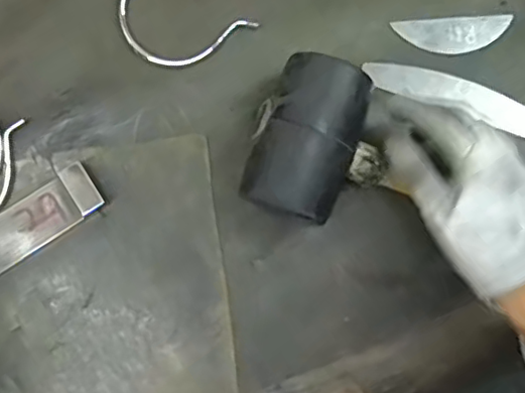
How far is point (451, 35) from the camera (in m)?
0.52
